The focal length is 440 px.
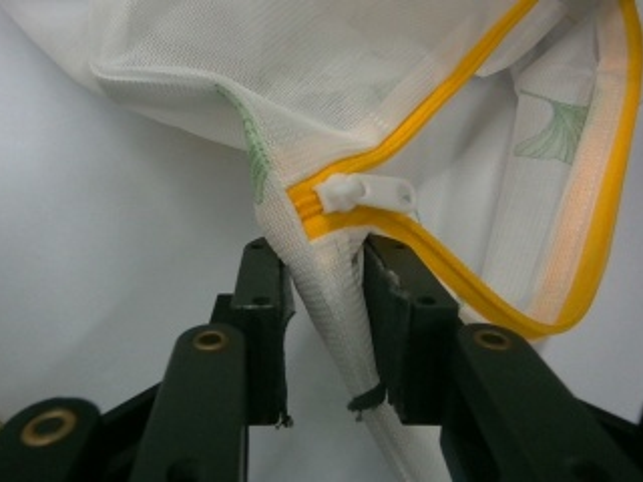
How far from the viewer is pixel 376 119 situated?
13.1cm

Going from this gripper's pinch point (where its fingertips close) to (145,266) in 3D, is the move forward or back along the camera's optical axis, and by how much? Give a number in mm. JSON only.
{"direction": "forward", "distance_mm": 36}

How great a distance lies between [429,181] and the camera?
0.186m

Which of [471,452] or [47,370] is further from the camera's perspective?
[47,370]

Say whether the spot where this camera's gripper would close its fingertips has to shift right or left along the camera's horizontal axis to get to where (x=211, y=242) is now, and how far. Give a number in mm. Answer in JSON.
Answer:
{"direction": "left", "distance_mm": 42}

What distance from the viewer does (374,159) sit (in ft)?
0.386

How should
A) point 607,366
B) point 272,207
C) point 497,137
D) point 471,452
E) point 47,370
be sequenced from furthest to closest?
point 497,137 > point 607,366 > point 47,370 > point 272,207 > point 471,452

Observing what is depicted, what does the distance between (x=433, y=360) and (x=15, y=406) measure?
0.125 metres

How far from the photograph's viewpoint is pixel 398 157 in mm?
184

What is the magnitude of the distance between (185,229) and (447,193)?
10.7 centimetres

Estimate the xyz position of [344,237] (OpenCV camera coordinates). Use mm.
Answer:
(5, -1, 97)

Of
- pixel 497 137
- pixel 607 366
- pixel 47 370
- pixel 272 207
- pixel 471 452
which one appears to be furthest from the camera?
pixel 497 137

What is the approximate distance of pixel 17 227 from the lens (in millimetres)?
148

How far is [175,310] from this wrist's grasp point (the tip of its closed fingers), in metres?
0.062

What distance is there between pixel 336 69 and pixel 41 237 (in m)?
0.117

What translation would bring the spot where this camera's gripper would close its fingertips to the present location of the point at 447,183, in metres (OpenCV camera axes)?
(0.051, -0.032, 0.074)

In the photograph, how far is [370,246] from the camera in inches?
3.82

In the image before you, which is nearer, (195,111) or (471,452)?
(471,452)

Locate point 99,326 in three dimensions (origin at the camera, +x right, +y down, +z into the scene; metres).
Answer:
(-0.073, 0.028, 0.139)

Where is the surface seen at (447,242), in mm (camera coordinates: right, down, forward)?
(49, 0, 175)

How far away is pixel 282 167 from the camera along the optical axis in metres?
0.098

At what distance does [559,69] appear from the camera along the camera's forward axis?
0.191 meters

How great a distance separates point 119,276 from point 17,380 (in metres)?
0.044

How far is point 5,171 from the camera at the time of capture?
0.157 m

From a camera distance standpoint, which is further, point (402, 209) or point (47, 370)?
point (47, 370)

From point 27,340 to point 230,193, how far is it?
8.6cm

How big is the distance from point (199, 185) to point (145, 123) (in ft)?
0.127
